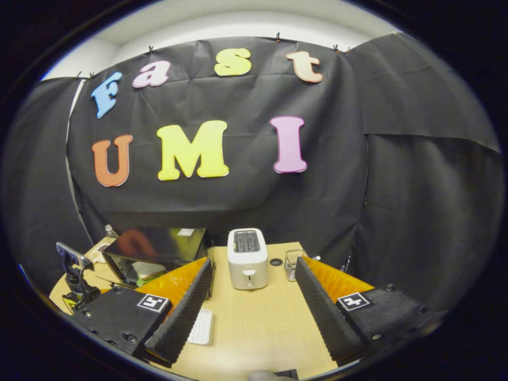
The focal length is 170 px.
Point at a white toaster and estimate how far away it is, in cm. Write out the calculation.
Pixel: (248, 259)
Edge pixels: (227, 259), (268, 259)
Size in the image = 268 - 227 = 41 px
Physical size ≈ 11.7 cm
Distance = focal length * physical size / size in the image = 170 * 11.7 / 41 = 48.5 cm
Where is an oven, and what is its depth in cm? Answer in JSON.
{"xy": [155, 246], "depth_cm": 45.6}
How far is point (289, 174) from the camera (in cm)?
78.6
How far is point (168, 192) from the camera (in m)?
0.78
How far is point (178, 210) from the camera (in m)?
0.80
